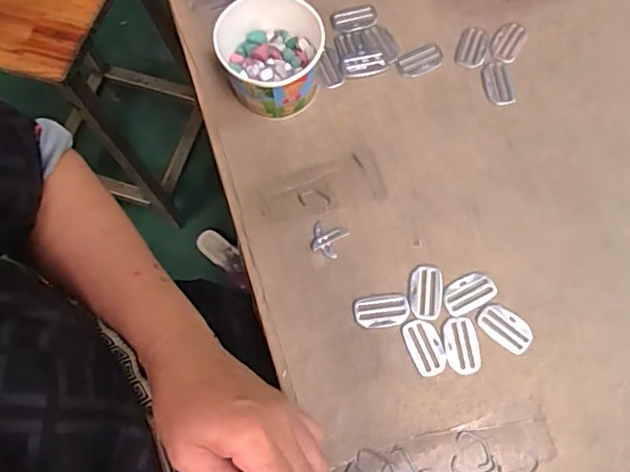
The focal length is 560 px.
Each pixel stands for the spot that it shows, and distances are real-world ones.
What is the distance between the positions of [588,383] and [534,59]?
305 mm

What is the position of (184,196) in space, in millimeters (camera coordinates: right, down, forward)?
(-320, -98, 1366)

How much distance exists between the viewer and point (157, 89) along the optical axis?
1.32 metres

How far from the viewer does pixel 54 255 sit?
14.07 inches

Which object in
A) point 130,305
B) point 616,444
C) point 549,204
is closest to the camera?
point 130,305

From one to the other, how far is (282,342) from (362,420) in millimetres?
90

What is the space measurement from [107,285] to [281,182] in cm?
20.5

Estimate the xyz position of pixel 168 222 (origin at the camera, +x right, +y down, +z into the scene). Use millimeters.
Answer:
(-356, -33, 1354)

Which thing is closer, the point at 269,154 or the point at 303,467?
the point at 303,467

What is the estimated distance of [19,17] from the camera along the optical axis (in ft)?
2.59

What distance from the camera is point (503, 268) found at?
18.95 inches

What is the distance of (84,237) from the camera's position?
0.36 metres

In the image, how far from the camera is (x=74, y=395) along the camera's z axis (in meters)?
0.30

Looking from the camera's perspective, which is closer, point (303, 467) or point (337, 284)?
point (303, 467)

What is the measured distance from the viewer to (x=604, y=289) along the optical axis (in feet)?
1.56

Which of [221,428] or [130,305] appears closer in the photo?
[221,428]

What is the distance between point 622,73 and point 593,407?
1.036 ft

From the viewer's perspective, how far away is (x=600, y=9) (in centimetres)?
56.0

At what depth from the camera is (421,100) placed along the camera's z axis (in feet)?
1.75

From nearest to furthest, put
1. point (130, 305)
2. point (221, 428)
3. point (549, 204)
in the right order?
point (221, 428)
point (130, 305)
point (549, 204)

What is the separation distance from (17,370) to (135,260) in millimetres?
104

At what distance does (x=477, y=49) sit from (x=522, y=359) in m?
0.30

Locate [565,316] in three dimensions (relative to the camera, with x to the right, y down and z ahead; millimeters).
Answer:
(209, 68, 468)
